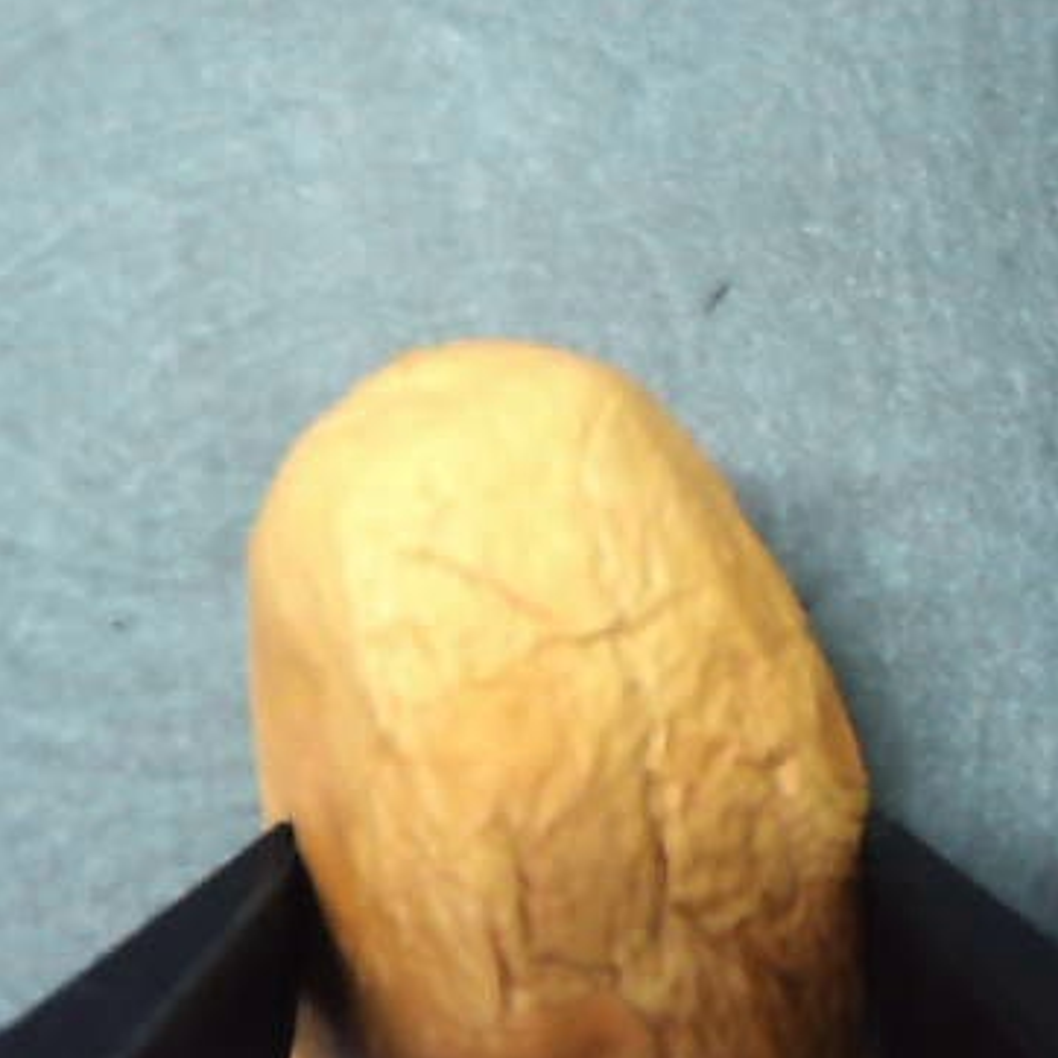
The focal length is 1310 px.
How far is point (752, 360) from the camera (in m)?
0.163
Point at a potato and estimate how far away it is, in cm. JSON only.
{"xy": [562, 761], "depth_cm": 9.9}
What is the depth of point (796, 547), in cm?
15.9
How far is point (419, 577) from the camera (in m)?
0.102
